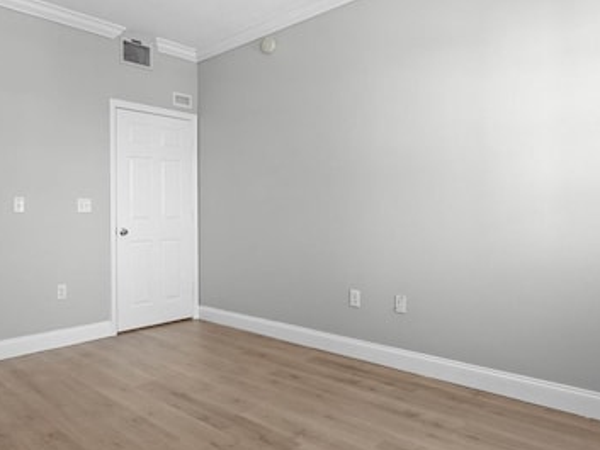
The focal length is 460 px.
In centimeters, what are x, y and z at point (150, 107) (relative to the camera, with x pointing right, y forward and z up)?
(-148, 427, 115)

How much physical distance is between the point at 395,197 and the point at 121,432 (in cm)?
231

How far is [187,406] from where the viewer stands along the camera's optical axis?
8.50 ft

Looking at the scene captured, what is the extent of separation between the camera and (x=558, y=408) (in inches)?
111

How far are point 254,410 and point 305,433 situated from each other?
371mm

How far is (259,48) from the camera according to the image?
4175 millimetres

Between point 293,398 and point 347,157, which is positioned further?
point 347,157

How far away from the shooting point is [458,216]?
10.3ft

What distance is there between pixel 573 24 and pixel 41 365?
402 cm

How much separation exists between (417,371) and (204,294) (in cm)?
229

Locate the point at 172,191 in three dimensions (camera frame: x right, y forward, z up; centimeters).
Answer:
(-133, 452, 35)

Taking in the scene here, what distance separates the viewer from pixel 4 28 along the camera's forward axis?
3.22 metres

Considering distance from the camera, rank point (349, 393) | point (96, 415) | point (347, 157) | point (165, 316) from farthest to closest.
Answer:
point (165, 316)
point (347, 157)
point (349, 393)
point (96, 415)

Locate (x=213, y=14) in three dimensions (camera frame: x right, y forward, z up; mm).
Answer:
(-773, 3839, 1839)

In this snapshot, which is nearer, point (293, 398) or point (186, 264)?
point (293, 398)

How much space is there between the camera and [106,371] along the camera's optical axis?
10.2 feet

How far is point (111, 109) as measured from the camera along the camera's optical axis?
3.96 meters

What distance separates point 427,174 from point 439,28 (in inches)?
38.4

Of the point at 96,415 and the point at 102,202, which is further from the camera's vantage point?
the point at 102,202

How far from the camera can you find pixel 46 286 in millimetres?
3525

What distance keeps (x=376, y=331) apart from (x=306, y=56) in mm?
2282

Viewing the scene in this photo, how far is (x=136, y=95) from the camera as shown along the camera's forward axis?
164 inches

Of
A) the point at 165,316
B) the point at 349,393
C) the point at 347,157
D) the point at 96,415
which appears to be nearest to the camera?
the point at 96,415
